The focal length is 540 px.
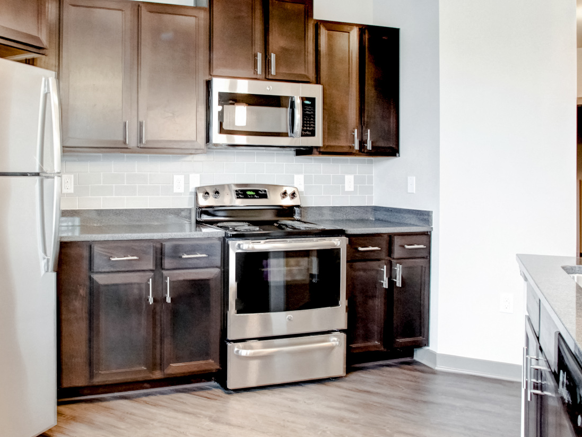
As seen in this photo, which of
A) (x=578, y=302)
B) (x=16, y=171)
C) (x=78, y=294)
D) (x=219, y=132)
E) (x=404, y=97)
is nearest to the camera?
(x=578, y=302)

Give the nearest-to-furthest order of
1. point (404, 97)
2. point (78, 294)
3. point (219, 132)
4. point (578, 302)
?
1. point (578, 302)
2. point (78, 294)
3. point (219, 132)
4. point (404, 97)

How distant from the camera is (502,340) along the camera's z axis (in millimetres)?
3573

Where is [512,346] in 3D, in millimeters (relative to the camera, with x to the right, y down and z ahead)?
(1328, 780, 3568)

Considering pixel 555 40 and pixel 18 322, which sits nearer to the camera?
pixel 18 322

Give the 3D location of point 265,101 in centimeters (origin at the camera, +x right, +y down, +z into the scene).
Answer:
(-18, -74, 344)

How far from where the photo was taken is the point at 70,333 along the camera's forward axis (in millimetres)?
2731

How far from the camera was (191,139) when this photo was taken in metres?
3.29

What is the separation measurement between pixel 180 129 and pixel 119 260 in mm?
918

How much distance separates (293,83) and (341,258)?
1.17m

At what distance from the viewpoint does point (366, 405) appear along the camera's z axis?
118 inches

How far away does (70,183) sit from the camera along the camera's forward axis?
3.22 m

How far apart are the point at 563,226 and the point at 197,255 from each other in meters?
2.20

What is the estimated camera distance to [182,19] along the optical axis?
10.6 ft

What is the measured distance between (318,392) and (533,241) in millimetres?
1604

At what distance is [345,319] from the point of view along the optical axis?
11.2 ft

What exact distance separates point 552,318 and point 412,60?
270 centimetres

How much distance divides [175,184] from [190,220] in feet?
0.86

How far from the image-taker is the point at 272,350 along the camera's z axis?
3.15m

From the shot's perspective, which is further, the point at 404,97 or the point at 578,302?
the point at 404,97

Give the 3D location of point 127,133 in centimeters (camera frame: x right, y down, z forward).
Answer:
(-97, -51, 311)

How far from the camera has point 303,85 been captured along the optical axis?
3530 mm
